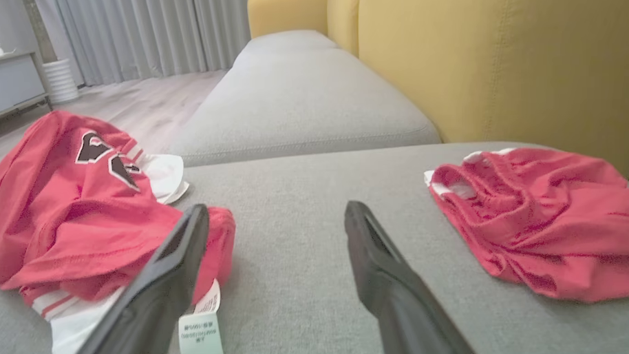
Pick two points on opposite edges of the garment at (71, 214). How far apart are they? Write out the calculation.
Physical size ≈ 19.3 cm
Edge pixels: (12, 289), (132, 138)
Apparent size = √((132 - 12)² + (289 - 138)²) = 193 px
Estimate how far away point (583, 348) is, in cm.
18.8
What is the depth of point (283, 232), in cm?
30.5
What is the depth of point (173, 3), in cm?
339.4
